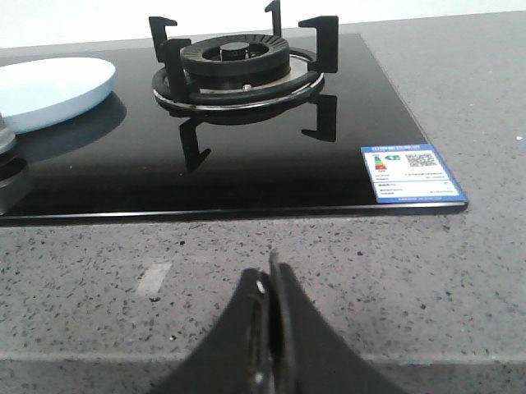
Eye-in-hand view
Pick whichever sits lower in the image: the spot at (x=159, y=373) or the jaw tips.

the spot at (x=159, y=373)

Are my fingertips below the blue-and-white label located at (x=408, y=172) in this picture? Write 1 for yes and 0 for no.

1

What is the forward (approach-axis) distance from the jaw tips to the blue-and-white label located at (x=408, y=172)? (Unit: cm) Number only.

13.6

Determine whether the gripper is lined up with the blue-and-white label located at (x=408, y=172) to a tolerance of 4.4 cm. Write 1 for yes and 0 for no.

0

